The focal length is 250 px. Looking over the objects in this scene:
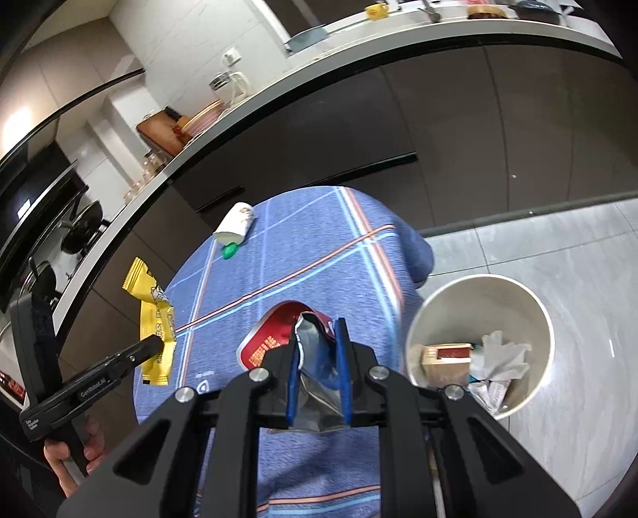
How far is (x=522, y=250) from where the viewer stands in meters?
0.70

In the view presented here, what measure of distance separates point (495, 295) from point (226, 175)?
1005mm

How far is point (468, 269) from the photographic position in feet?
2.62

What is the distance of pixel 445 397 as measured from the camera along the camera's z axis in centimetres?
6.5

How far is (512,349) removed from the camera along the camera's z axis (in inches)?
10.29

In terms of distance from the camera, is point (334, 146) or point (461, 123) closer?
point (461, 123)

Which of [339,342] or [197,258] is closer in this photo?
[339,342]

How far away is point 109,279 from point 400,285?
100.5 centimetres

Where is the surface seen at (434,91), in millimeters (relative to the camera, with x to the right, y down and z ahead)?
(338, -513, 533)

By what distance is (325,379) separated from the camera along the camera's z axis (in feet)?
0.33

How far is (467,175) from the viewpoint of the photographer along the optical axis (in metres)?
0.72

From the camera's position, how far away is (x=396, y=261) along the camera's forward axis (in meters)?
0.26

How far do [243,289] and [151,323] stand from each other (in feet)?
0.58

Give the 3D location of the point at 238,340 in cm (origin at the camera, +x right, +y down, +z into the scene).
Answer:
(-10.4, 9.8, 29.3)

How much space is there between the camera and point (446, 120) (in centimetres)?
59.6

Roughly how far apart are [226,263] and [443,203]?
796 mm

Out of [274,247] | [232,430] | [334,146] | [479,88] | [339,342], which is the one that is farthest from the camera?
[334,146]

